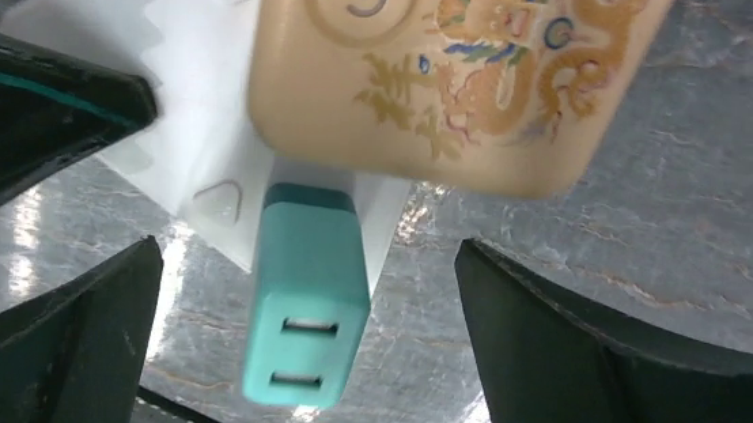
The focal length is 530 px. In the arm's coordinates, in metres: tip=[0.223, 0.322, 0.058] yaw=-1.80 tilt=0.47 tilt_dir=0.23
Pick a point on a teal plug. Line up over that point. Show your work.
Teal plug: at (310, 313)
Where the gripper would land: (308, 254)
Offset right in the picture ≈ 0.007 m
Offset up in the picture ≈ 0.004 m
Picture right, in the arm's axes = (cos(yaw), sin(yaw)) = (cos(-1.80), sin(-1.80)) = (-0.227, -0.974)
Picture up, in the arm's axes = (-sin(yaw), cos(yaw)) = (0.974, -0.227)
Move = offset right × picture right + offset up × picture up = 0.007 × (-0.227, -0.974) + 0.004 × (0.974, -0.227) = (0.002, -0.008) m
Goal = tip + move = (0.223, 0.322) + (0.002, -0.008) = (0.225, 0.314) m
Distance to move = √(0.002² + (-0.008)²) = 0.008 m
Already lined up (within 0.02 m)? 0.008 < 0.02, so yes
